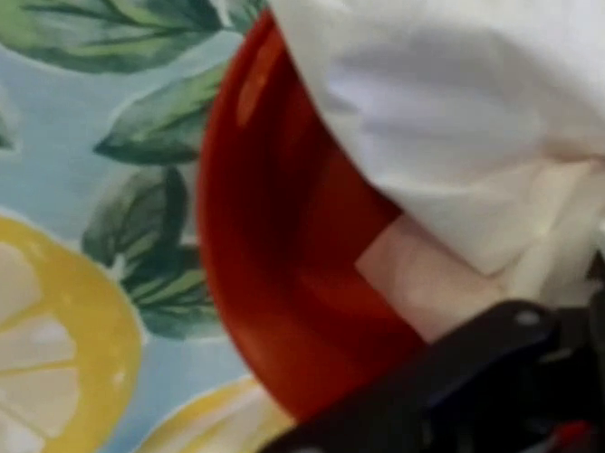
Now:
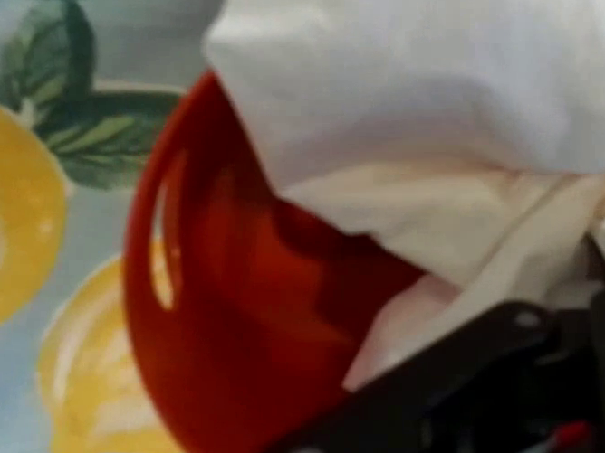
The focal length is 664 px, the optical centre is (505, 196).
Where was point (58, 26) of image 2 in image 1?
[157, 189]
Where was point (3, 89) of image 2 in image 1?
[99, 247]
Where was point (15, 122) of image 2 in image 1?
[105, 276]
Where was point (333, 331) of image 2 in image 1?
out of view
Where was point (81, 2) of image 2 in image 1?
[181, 167]
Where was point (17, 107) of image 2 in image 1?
[110, 262]
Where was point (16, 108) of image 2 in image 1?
[109, 264]
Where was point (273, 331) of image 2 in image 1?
out of view
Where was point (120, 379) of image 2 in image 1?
out of view
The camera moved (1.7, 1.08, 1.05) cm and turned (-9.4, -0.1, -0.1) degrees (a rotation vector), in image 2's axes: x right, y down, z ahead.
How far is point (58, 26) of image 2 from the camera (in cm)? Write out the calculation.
Match in image 1: (157, 189)
Lens distortion: small
Corrected for the turn = (157, 189) rotated by (9.4, 0.1, 0.1) degrees = (153, 78)
Parallax in x = 153 - 58 = 95 px
Pixels from centre = 153 - 505 = -352 px
Depth = (focal length · move right - pixels from centre · move ahead) / parallax = (664 · 1.7 - (-352) · 1.05) / 95 = (1128.8 - (-369.6)) / 95 = 1498.4 / 95 = 15.8 cm
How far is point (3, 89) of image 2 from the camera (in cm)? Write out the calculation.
Match in image 1: (99, 247)
Lens distortion: small
Corrected for the turn = (99, 247) rotated by (9.4, 0.1, 0.1) degrees = (100, 137)
Parallax in x = 100 - 3 = 97 px
Pixels from centre = 100 - 505 = -405 px
Depth = (focal length · move right - pixels from centre · move ahead) / parallax = (664 · 1.7 - (-405) · 1.05) / 97 = (1128.8 - (-425.25)) / 97 = 1554.05 / 97 = 16.0 cm
